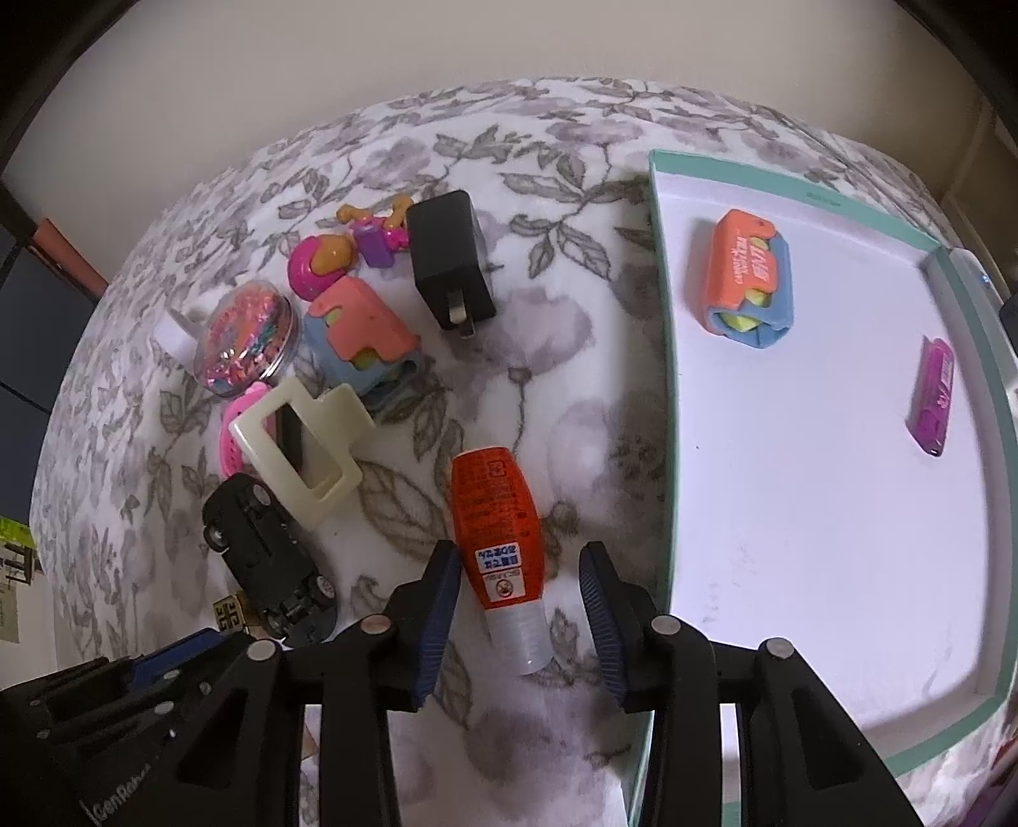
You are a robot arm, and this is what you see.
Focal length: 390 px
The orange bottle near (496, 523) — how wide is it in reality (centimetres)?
About 2.5 centimetres
